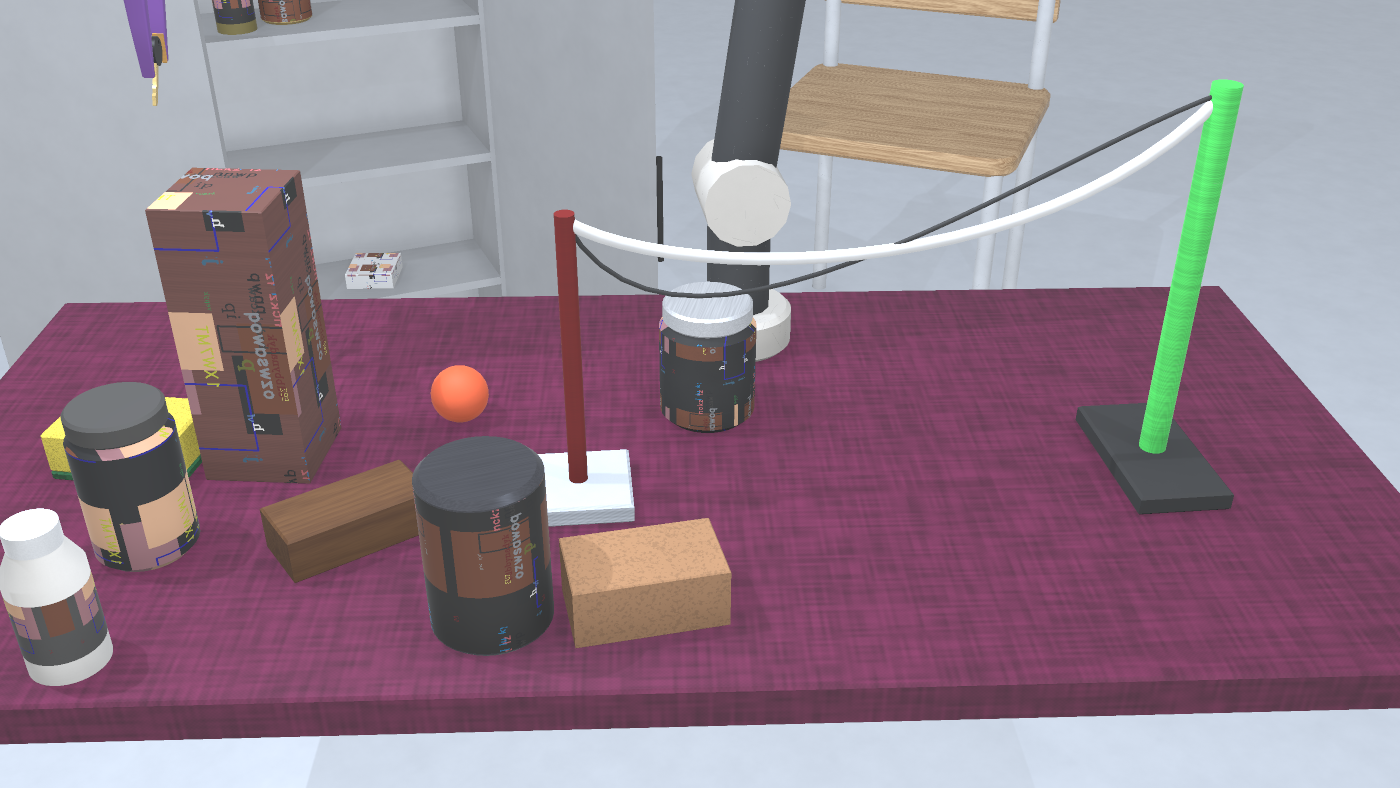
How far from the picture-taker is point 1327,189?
3.157 m

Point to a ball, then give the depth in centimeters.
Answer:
[459, 393], 96.3 centimeters

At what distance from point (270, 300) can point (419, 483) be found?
0.203 metres

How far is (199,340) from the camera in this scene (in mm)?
864

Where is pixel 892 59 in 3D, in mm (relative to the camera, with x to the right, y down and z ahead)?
(602, -1046, 4100)

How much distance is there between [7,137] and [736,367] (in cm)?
127.7

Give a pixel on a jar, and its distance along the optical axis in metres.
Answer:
[707, 358], 0.938 metres

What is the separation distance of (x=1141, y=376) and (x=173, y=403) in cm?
74.0

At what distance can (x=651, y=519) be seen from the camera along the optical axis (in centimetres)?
88.2

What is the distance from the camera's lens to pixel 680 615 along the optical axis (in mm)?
776

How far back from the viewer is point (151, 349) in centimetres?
108.8

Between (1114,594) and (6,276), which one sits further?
(6,276)

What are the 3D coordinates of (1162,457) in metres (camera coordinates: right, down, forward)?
(0.325, 0.045, 0.922)

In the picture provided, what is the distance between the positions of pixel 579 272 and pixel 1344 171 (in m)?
2.207

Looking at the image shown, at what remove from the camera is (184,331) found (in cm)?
86.1

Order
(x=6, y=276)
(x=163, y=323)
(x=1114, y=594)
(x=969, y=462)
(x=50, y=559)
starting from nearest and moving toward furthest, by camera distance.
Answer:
(x=50, y=559)
(x=1114, y=594)
(x=969, y=462)
(x=163, y=323)
(x=6, y=276)

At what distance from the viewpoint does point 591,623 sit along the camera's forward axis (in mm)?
763

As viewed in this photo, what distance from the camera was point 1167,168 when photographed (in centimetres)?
327.8

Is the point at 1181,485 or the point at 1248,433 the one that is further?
the point at 1248,433
